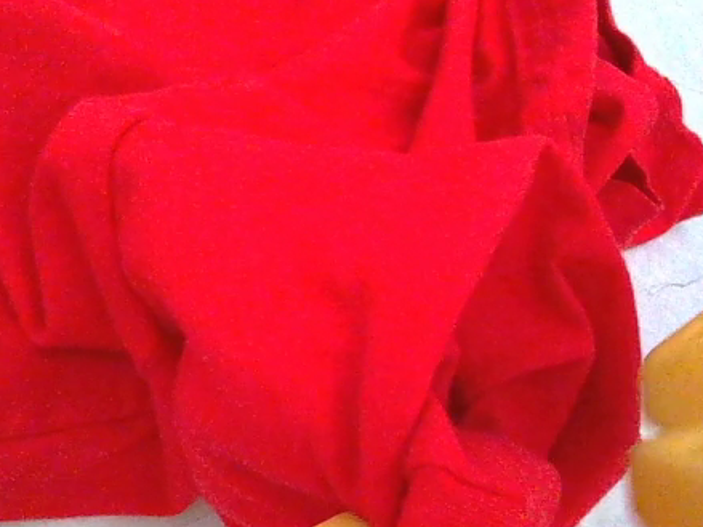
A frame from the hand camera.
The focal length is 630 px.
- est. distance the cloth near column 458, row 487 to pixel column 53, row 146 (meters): 0.097
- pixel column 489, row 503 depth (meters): 0.074
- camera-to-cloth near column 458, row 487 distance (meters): 0.074
